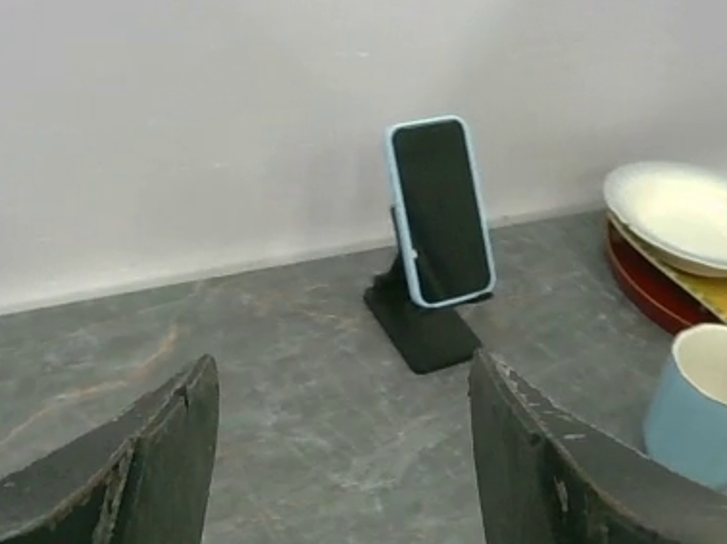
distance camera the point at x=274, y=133 Roughly 71cm
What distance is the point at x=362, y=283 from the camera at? Roughly 74cm
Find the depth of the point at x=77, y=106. Roughly 63cm
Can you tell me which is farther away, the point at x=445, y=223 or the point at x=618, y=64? The point at x=618, y=64
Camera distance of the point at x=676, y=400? Roughly 52cm
